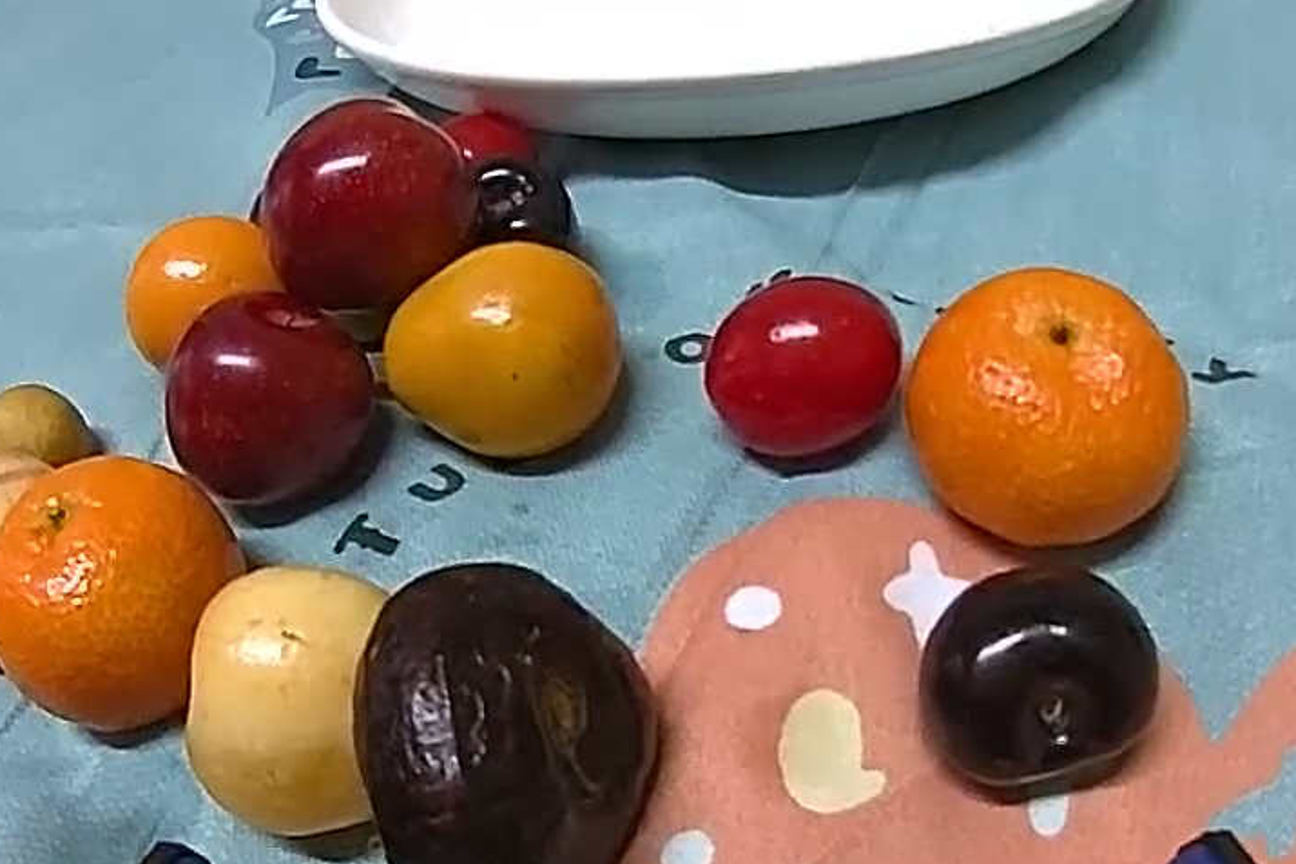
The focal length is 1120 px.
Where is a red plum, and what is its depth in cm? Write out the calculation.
Position in the image: (803, 364)
Endpoints: (802, 276), (802, 464)
Size in the image = 464 - 276 = 188 px
True size ~ 3.1 cm
Depth = focal length * true size / size in the image = 1120 * 3.1 / 188 = 18.5 cm
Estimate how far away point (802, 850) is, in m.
0.140
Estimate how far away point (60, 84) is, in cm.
36.1
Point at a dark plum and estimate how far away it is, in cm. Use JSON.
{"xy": [1039, 681], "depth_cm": 13.4}
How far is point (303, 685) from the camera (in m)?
0.134
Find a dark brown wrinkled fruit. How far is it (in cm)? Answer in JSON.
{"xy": [510, 745], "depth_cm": 12.1}
